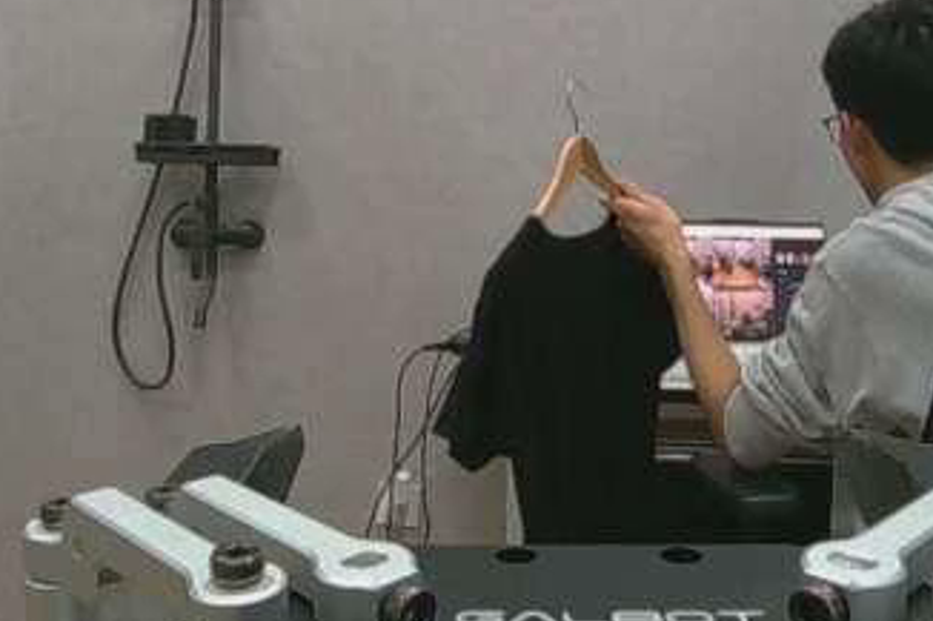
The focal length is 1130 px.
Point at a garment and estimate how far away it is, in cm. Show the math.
Location: (570, 353)
Edges: (460, 367), (656, 392)
Apparent span = √((656 − 460)² + (392 − 367)²) = 198 px
Physical span ≈ 24.8 cm
Depth = focal length × physical span / apparent span = 1130 × 24.8 / 198 = 141.5 cm
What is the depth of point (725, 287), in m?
2.100
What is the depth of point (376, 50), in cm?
235.4
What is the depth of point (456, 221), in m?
2.345
